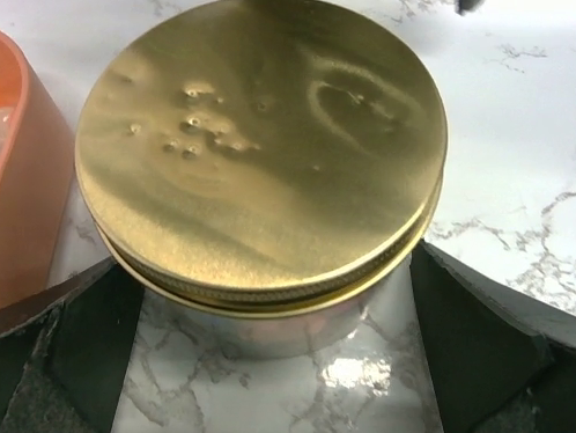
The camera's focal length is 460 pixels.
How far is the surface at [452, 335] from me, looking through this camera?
0.115 metres
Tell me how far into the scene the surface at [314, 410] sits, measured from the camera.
0.135 metres
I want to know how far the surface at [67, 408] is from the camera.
0.095 metres
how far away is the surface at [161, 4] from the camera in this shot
0.212 metres
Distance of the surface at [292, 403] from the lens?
0.136 metres
